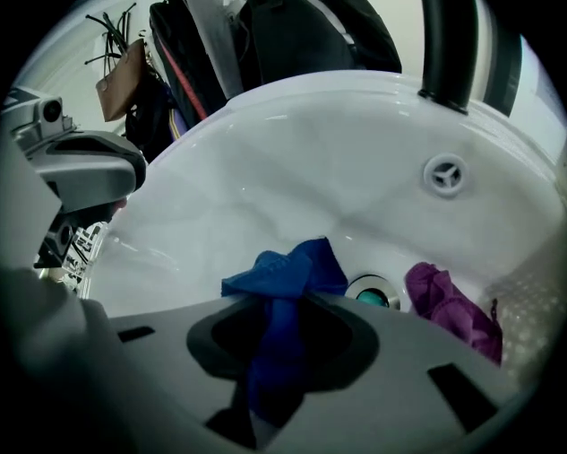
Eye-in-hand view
Operator: Can you tell how far the spot at (x=184, y=318) is from the camera?
Robot: 2.1 in
Operator: So how far away from us is the spot at (x=230, y=312) in this picture?
Robot: 2.6 in
Operator: For this image, determine the depth of the spot at (x=220, y=126).
Robot: 6.1 in
